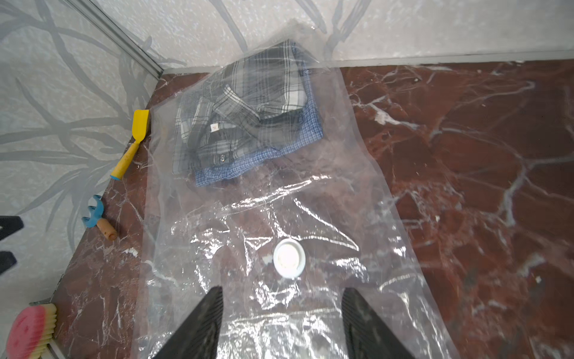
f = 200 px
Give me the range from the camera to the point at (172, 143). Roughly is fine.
Approximately 0.53 m.

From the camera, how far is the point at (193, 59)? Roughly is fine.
Approximately 0.61 m.

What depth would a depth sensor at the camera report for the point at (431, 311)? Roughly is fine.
Approximately 0.24 m.

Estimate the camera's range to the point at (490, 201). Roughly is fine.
Approximately 0.26 m.

